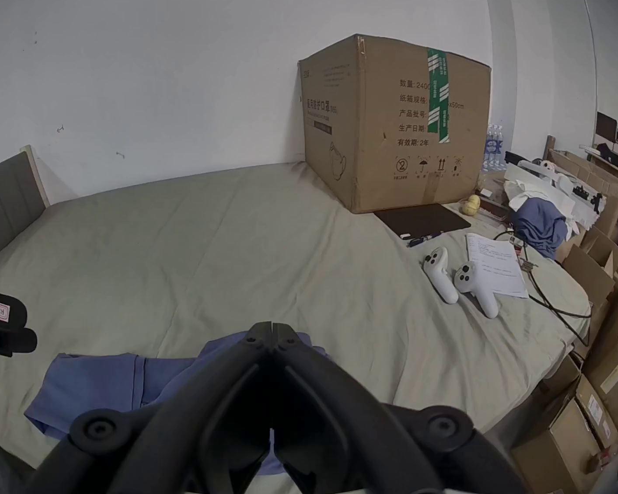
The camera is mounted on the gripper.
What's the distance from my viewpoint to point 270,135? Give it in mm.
1089mm
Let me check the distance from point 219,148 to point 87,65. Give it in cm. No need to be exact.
82cm
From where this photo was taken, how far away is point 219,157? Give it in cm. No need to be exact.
108cm
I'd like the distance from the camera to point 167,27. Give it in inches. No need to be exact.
26in
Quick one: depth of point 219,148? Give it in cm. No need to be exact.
105cm
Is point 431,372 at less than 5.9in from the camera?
no
